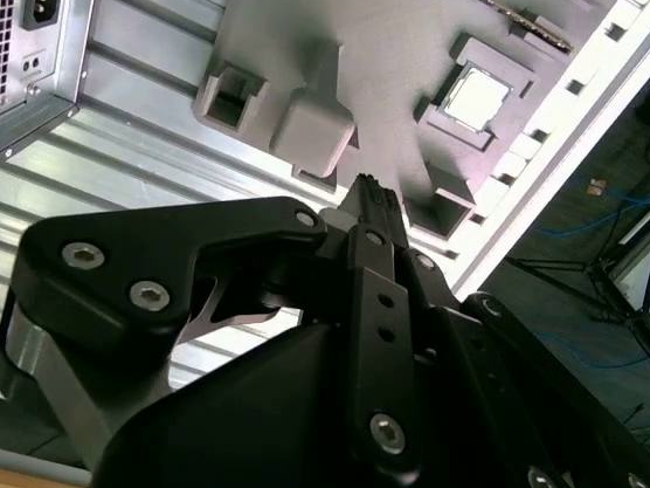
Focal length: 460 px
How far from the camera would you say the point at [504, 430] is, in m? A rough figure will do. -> I'd say 0.07 meters.
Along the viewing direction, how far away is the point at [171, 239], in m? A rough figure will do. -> Approximately 0.09 meters.
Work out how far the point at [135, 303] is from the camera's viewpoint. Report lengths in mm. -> The camera is 72 millimeters from the point at [135, 303].
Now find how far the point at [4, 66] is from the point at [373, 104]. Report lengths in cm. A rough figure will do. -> Approximately 22 centimeters.
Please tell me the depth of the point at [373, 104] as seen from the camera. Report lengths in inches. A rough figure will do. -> Close to 13 inches.
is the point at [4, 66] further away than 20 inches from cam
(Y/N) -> N
